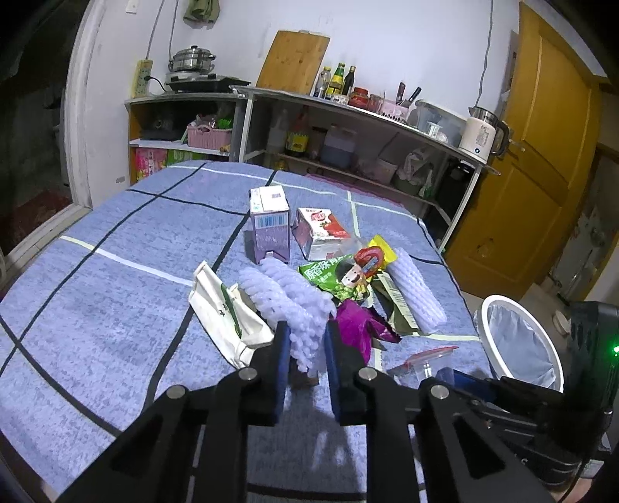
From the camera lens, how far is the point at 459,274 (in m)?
1.179

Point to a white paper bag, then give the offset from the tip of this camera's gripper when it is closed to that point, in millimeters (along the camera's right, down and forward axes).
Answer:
[224,313], offset (-60, 1, 36)

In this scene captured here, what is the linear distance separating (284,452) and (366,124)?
1.382 metres

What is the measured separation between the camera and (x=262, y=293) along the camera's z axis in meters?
0.156

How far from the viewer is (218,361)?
161mm

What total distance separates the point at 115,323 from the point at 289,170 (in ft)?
4.159

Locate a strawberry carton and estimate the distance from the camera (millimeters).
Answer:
(320, 231), 283 millimeters

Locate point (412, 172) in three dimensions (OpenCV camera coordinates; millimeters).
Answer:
(550, -481, 1075)

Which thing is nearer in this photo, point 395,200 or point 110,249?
point 110,249

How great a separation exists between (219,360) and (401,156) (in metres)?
1.368

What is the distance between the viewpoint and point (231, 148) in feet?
2.918

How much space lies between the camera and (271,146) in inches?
44.81

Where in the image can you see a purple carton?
(269, 228)

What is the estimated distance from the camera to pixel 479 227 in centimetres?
100.9

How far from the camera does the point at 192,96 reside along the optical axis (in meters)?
0.760

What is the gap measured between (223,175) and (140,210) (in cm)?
20.0

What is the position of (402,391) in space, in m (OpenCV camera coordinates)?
(0.032, 0.042, 0.067)

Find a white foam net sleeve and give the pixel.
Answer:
(288, 300)

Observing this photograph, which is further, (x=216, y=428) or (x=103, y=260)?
(x=103, y=260)

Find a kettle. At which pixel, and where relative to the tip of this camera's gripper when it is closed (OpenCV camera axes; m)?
(482, 133), offset (0.710, -0.569, 0.520)

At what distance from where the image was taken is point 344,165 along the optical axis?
1.153m

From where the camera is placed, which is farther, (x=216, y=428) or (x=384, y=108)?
(x=384, y=108)
